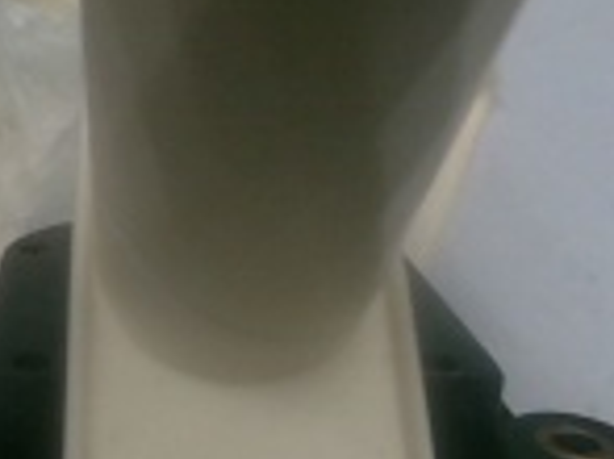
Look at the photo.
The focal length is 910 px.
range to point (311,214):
68 millimetres
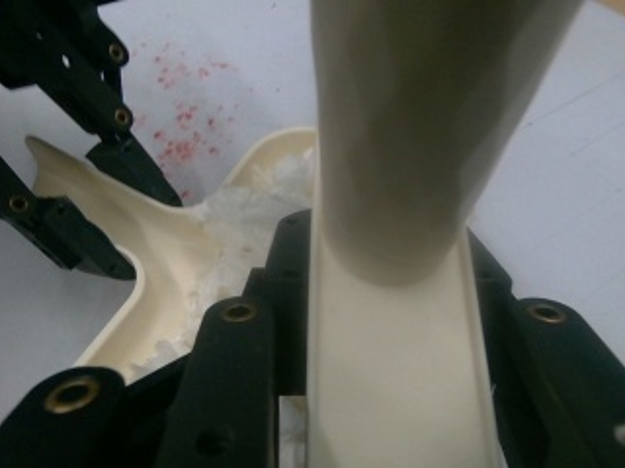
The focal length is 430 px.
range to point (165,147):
240 millimetres
